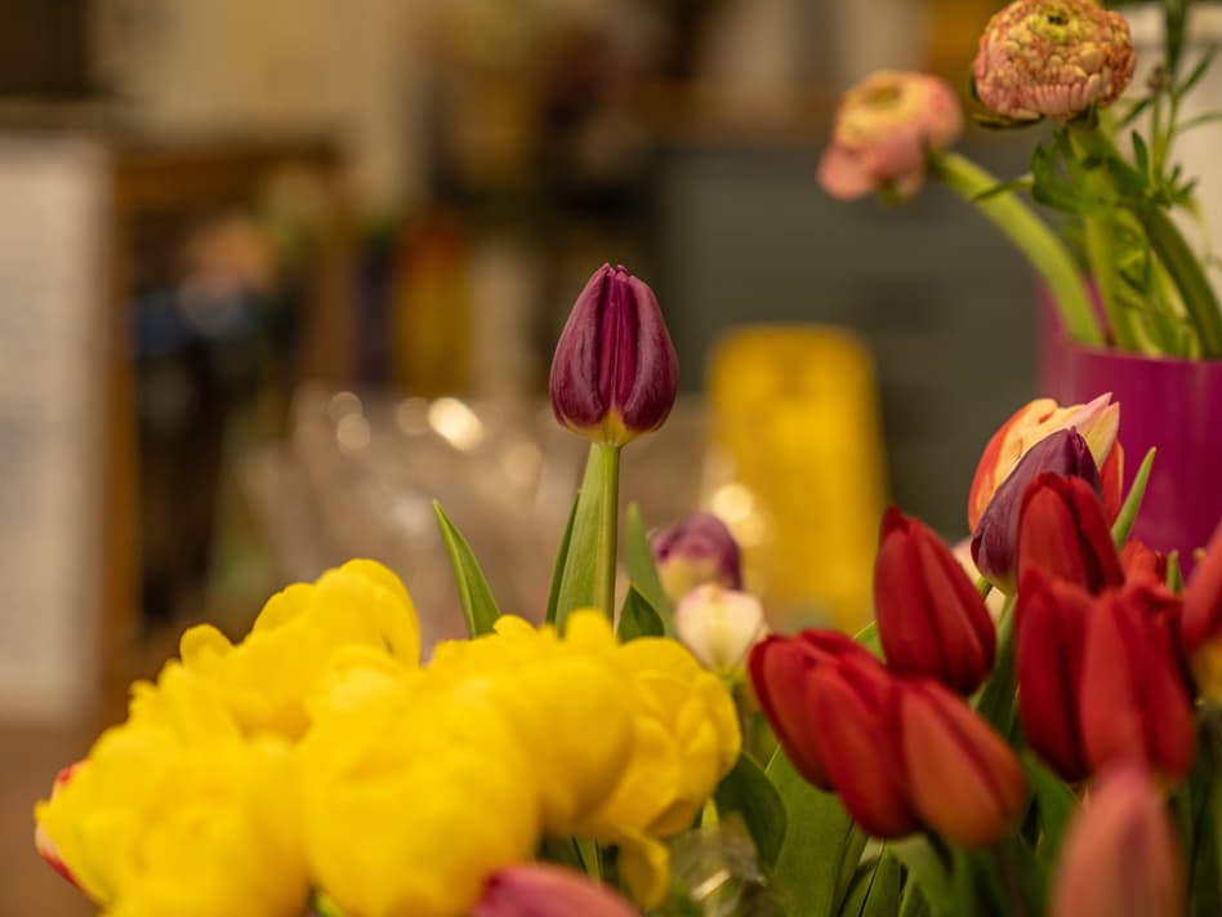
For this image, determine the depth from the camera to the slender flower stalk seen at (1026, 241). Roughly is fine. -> Around 108 centimeters.
